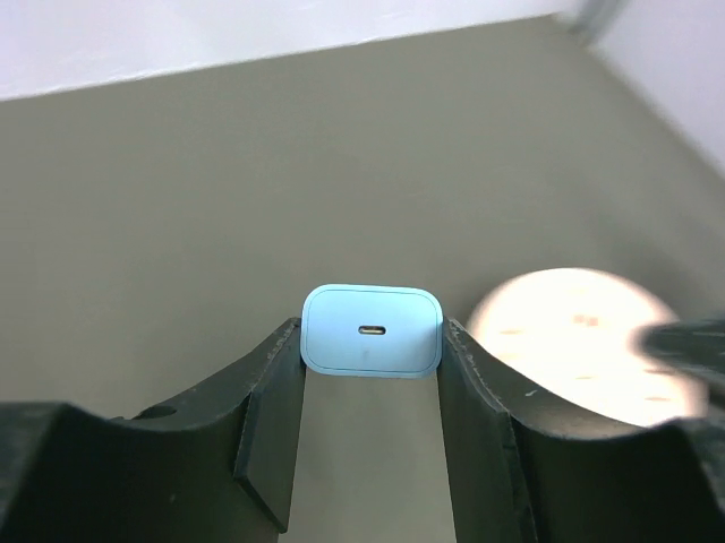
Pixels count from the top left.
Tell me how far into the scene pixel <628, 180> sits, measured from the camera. 34.1 centimeters
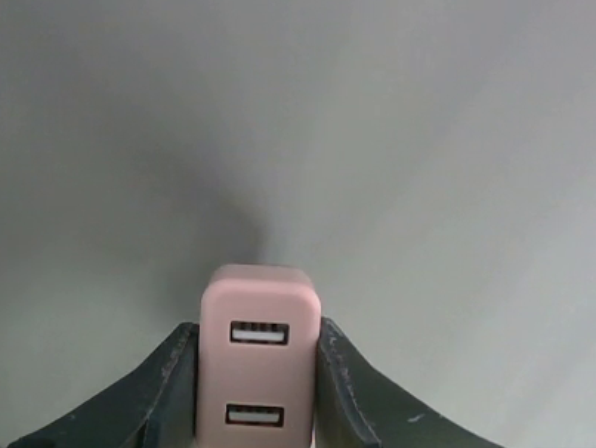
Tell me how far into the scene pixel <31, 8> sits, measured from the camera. 13.2 centimeters
